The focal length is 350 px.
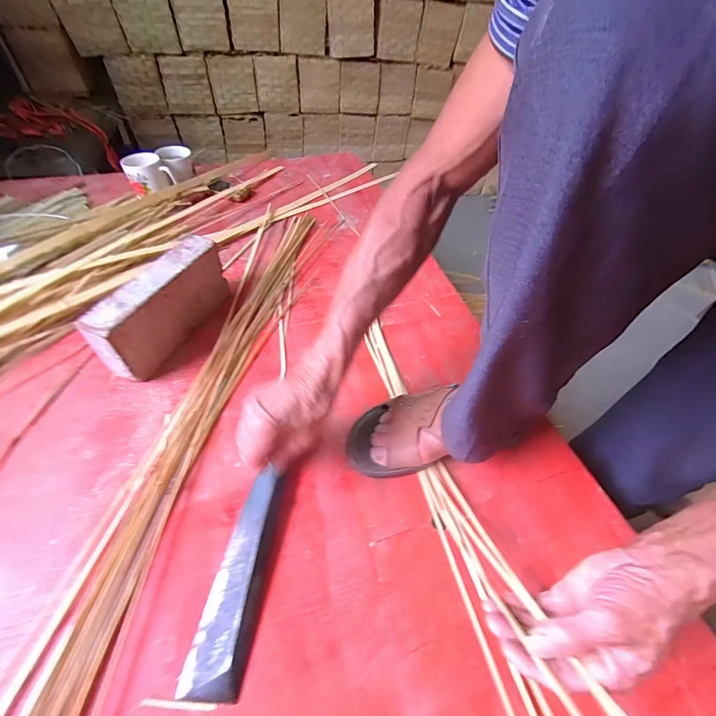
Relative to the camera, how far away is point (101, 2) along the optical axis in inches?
48.12

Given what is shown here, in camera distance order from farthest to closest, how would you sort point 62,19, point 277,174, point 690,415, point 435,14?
point 435,14, point 62,19, point 277,174, point 690,415

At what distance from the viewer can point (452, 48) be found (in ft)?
5.10

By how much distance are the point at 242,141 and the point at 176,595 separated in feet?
5.91

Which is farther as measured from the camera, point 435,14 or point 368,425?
point 435,14

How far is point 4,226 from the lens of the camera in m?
0.71

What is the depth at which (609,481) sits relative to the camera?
521mm

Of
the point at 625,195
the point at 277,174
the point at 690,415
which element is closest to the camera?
the point at 625,195

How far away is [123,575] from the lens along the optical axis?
354 millimetres

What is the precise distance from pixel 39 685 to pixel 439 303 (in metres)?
0.69

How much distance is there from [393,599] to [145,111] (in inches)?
75.38

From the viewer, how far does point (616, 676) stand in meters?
0.25

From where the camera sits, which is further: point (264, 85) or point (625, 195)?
point (264, 85)

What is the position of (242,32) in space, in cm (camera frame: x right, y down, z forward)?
(-45.4, -127.3, 135.7)

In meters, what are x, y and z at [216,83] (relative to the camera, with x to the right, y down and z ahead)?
(-0.585, -1.136, 1.433)

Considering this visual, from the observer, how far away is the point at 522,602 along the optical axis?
318 mm

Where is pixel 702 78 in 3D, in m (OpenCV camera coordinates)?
(0.125, -0.101, 0.126)

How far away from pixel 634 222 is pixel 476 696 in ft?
1.36

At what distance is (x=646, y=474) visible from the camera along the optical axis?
480 mm

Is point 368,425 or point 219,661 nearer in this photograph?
point 219,661

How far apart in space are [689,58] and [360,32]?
1827mm

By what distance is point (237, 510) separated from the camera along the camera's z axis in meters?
0.41

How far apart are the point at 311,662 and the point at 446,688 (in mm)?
130
